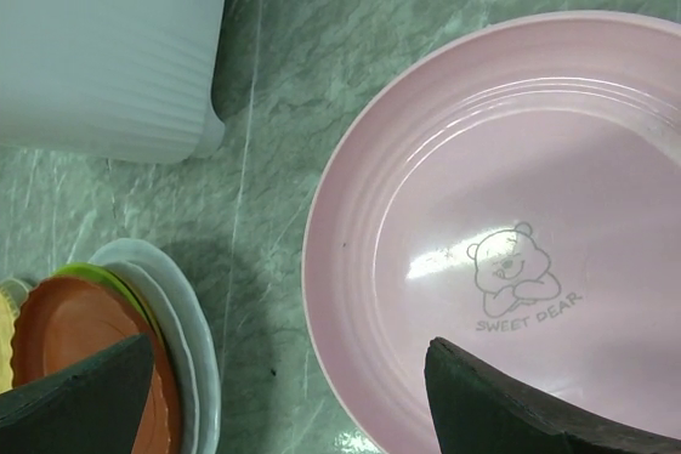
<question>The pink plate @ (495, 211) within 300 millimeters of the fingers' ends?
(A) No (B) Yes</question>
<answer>(B)</answer>
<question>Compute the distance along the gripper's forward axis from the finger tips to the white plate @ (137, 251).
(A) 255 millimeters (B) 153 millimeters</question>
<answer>(B)</answer>
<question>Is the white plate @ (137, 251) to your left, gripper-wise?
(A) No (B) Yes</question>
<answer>(B)</answer>
